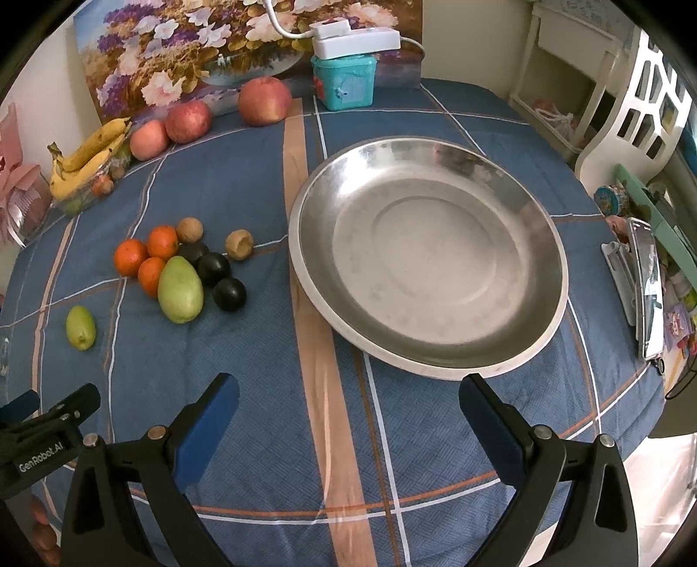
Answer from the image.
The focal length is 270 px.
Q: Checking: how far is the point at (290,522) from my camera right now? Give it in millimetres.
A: Roughly 125 mm.
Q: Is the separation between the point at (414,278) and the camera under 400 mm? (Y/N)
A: Y
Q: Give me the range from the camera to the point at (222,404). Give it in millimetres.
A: The depth is 87 mm.
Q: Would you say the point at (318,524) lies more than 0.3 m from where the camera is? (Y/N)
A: N
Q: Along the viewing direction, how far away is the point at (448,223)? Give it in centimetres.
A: The point at (448,223) sits about 21.8 cm away.
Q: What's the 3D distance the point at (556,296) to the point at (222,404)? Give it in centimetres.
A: About 22.0 cm.
